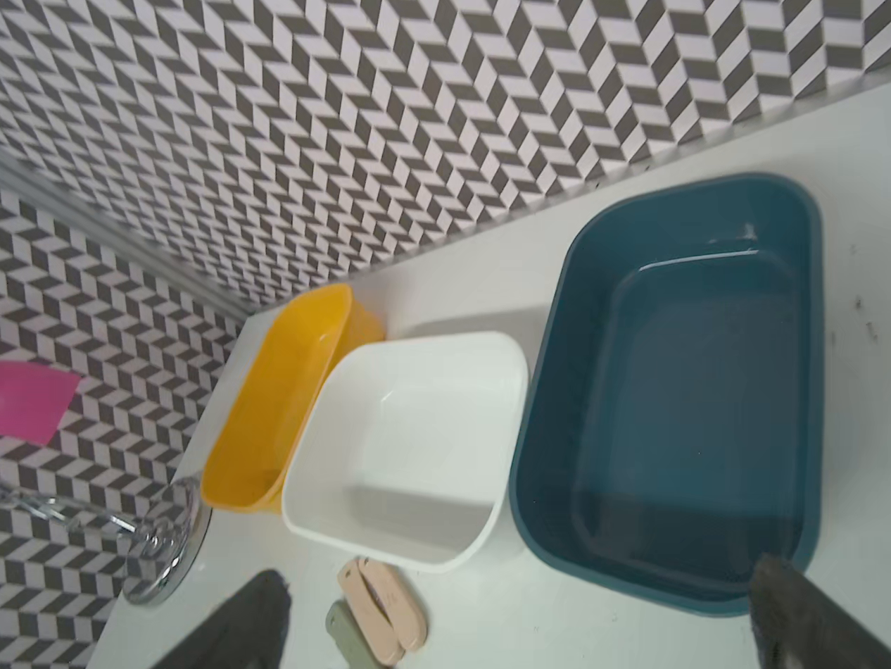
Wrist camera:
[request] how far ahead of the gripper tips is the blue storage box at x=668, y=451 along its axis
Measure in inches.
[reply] roughly 6.8 inches
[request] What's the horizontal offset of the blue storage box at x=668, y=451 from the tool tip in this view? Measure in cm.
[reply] 12.0 centimeters right
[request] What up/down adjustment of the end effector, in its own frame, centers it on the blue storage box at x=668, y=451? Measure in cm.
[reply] 11.9 centimeters down
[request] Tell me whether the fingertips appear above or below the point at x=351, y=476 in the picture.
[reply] below
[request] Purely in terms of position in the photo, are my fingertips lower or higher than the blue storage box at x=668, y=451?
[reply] lower
